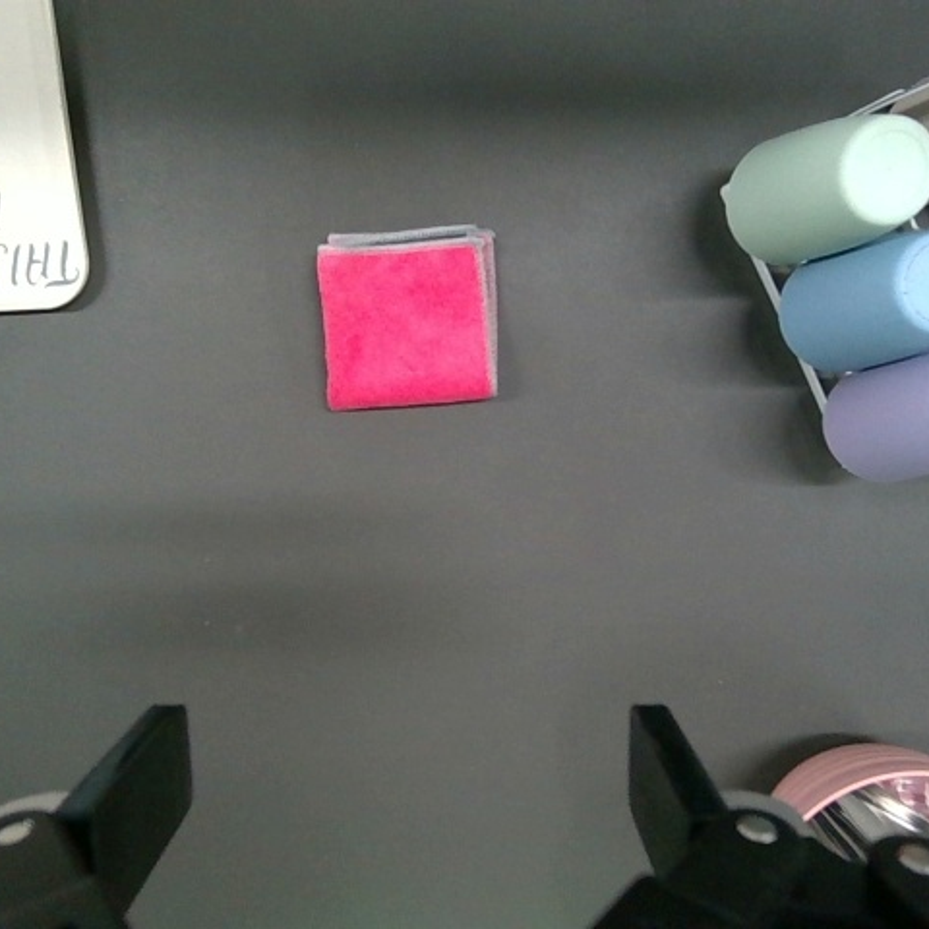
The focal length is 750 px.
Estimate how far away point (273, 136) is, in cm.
51.3
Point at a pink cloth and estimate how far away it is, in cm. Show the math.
Position in the image: (407, 299)
Edges: (403, 232), (414, 404)
Span in the image = √((414 - 403)² + (404 - 232)²) = 172 px
Actual span ≈ 11.8 cm
Depth = focal length × actual span / span in the image = 750 × 11.8 / 172 = 51.5 cm
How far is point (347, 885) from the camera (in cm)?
63.0
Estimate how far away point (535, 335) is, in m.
0.534
